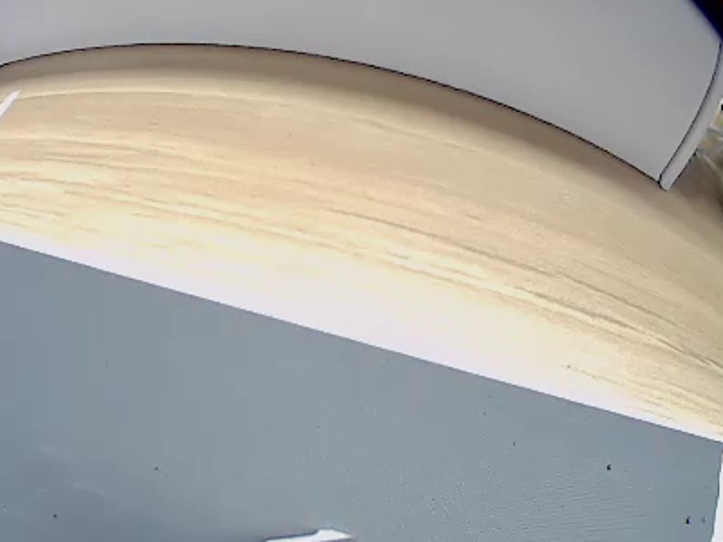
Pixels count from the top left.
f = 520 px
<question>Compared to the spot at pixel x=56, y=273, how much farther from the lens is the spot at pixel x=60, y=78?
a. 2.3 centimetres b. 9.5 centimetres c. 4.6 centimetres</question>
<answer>c. 4.6 centimetres</answer>
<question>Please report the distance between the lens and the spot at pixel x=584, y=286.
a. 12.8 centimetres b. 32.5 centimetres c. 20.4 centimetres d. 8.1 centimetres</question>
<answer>a. 12.8 centimetres</answer>
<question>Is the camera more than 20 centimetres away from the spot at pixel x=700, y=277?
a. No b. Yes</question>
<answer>a. No</answer>
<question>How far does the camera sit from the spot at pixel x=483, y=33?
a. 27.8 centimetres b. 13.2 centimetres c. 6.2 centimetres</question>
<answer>b. 13.2 centimetres</answer>
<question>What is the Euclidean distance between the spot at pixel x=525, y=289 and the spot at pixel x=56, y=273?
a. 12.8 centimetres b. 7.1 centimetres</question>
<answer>a. 12.8 centimetres</answer>
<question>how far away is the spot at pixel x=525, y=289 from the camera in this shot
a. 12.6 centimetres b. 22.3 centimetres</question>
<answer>a. 12.6 centimetres</answer>
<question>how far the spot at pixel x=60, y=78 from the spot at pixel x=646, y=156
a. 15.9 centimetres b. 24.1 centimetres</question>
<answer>b. 24.1 centimetres</answer>
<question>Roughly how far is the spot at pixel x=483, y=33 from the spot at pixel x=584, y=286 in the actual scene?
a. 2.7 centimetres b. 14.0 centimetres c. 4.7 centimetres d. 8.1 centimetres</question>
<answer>d. 8.1 centimetres</answer>
